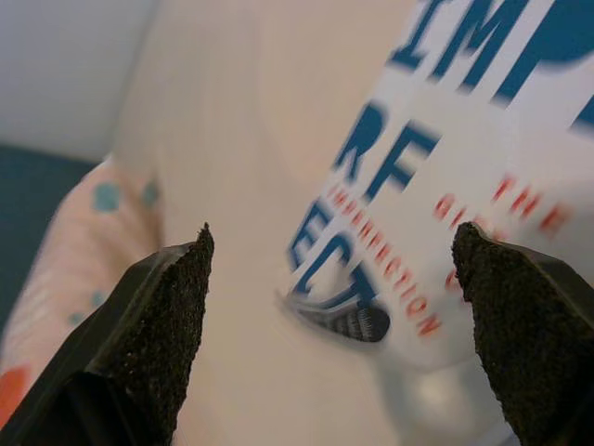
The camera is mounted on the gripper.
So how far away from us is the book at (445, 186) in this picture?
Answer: I'd say 13.1cm.
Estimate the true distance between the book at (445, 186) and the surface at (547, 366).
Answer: Just about 7.5cm.
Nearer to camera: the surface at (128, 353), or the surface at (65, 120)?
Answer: Pretty sure it's the surface at (128, 353).
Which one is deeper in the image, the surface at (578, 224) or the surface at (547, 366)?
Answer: The surface at (578, 224), it's more distant.
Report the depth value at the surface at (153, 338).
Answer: The depth is 6.8cm.
